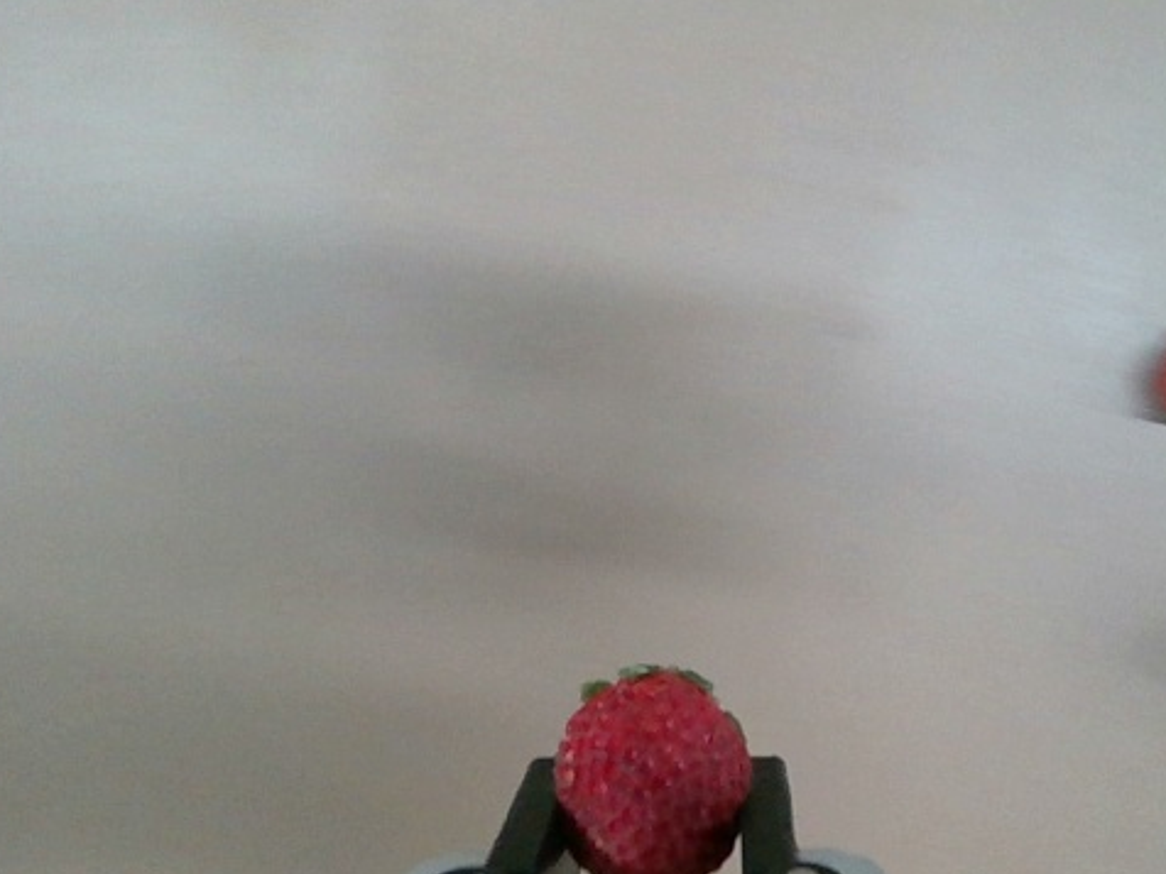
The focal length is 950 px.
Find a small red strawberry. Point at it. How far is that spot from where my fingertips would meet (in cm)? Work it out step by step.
Where the fingertips would meet: pixel (656, 806), depth ≈ 16.4 cm
Small red strawberry: pixel (650, 762), depth ≈ 13.9 cm
Forward = object depth - fingertip depth = 13.9 - 16.4 = -2.5 cm
Right of the fingertips ≈ 0.1 cm
Down from the fingertips ≈ -1.6 cm
Straight-line distance = sqrt(forward^2 + right^2 + down^2) = sqrt((-2.5)^2 + 0.1^2 + (-1.6)^2) = 3.0 cm
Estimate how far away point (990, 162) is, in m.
0.347
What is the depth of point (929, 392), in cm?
36.3
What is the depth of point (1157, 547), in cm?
36.8
